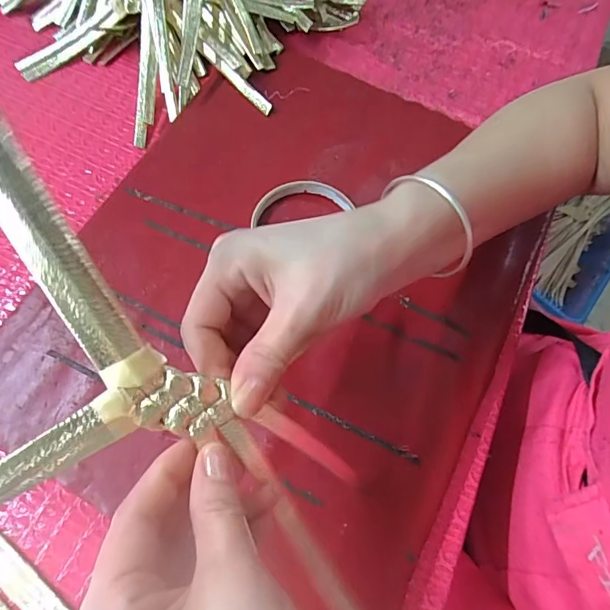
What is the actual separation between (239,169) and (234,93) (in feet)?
0.268

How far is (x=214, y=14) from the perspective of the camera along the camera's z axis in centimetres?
42.0

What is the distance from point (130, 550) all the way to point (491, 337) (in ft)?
0.904

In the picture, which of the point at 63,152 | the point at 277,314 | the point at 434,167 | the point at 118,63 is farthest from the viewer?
the point at 118,63

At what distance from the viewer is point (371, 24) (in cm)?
48.0

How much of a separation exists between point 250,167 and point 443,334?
19.9 cm

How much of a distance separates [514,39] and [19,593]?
2.034ft

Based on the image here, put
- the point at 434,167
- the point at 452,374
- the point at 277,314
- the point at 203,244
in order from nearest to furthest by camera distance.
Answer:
the point at 277,314, the point at 434,167, the point at 452,374, the point at 203,244

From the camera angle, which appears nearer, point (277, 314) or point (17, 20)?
point (277, 314)

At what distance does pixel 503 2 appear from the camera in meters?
0.501

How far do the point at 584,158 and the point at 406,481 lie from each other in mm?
224

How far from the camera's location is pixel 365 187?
39.1cm

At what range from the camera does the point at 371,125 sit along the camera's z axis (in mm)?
404

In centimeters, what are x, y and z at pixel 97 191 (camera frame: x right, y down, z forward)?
(-17.4, -9.3, 37.5)

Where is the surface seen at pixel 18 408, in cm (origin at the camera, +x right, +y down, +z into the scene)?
(-18.3, 6.7, 27.7)

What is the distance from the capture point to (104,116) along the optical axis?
41.1 cm

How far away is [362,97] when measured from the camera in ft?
1.375

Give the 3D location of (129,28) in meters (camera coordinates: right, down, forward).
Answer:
(-0.166, -0.258, 0.433)

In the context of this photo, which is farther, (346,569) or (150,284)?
(150,284)

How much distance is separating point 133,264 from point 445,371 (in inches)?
9.09

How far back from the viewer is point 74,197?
0.371 meters

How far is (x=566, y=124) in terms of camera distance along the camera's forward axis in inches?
10.82
